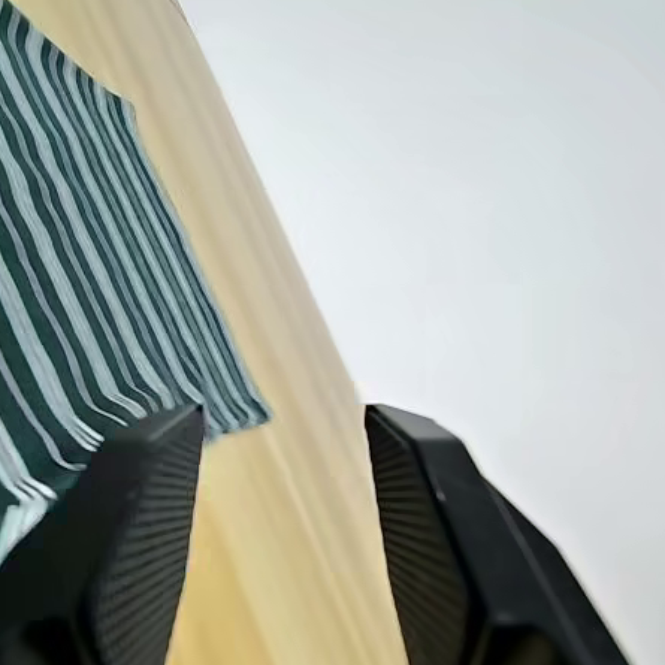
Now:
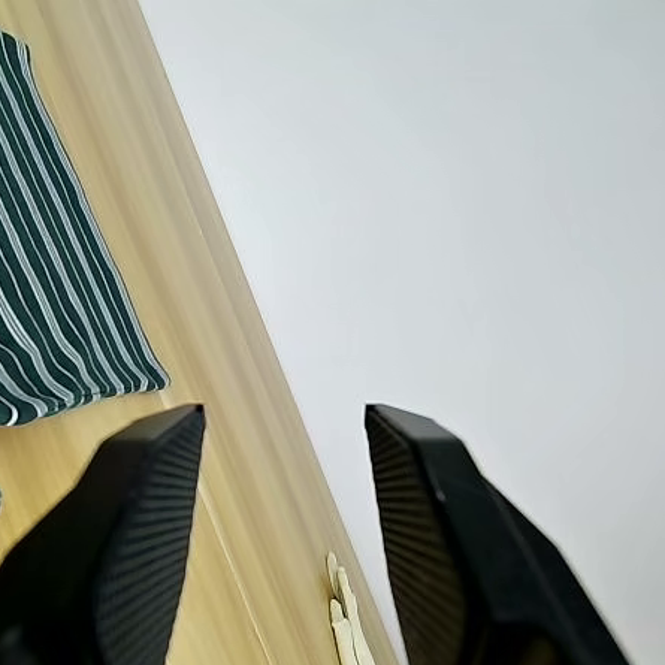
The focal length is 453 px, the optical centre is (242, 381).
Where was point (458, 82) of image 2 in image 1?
[544, 81]
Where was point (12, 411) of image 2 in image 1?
hidden
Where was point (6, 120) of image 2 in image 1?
[123, 174]
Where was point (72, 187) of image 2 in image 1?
[178, 234]
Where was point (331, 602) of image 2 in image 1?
hidden
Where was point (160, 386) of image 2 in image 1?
[264, 419]
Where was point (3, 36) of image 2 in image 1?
[111, 96]
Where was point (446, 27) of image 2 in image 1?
[526, 28]
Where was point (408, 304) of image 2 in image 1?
[510, 315]
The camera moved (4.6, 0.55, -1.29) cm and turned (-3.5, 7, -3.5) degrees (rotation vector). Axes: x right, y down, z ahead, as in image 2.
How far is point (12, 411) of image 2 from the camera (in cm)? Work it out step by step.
Match in image 1: hidden, so can't triangulate
Depth ≈ 20.7 cm
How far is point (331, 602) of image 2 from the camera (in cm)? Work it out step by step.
Match in image 1: hidden, so can't triangulate
Depth ≈ 54.9 cm
